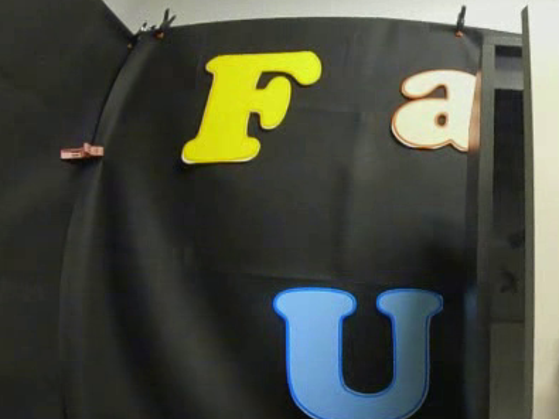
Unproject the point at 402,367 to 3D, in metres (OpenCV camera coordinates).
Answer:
(0.231, 0.355, 0.822)

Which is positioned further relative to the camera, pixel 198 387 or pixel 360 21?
pixel 360 21

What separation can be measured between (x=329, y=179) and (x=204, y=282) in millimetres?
353

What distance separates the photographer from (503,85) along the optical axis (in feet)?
1.632

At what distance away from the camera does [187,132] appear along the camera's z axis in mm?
1033

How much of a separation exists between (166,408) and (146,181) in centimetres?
53.7

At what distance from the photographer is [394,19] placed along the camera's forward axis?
1060 millimetres

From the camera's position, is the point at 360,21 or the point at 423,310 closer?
the point at 423,310

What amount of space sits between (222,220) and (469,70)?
672 mm

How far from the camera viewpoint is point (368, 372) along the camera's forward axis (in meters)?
0.836

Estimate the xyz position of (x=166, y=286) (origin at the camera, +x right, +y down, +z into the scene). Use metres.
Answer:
(-0.248, 0.166, 0.935)

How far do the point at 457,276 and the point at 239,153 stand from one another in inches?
21.85

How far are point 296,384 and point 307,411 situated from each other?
0.066 meters

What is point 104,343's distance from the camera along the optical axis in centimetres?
90.6

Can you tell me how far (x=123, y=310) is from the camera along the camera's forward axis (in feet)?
3.041

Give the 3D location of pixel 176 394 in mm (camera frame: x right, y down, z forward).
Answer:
(-251, 408, 881)

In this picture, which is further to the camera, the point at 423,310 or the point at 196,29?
the point at 196,29

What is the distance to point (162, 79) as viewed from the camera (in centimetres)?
107.9

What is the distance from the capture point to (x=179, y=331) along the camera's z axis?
91.0 cm

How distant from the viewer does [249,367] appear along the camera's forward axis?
87.7 cm

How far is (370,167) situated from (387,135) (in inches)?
3.71
